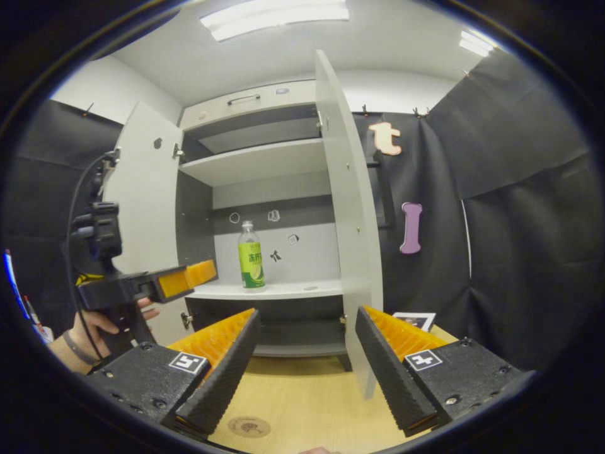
Measured from the camera, is the spot at pixel (220, 247) farther than the small printed card at pixel (415, 320)? (Y/N) Answer: Y
Find the depth of the bottle at pixel (252, 258). Answer: 50.9 cm
How do the spot at pixel (260, 197) and the spot at pixel (171, 341) compare, which is closer to the camera? Answer: the spot at pixel (171, 341)
what depth is the spot at pixel (279, 282) at Answer: 75.4 cm
Which is farther away in this picture, the spot at pixel (285, 187) or the spot at pixel (377, 135)? Answer: the spot at pixel (377, 135)
So how far is the spot at pixel (220, 247) from the small printed card at pixel (415, 320)? Answer: 84.5 cm
Work out how far the spot at pixel (148, 244) is from the camera's viewpoint. Answer: 39.6 cm
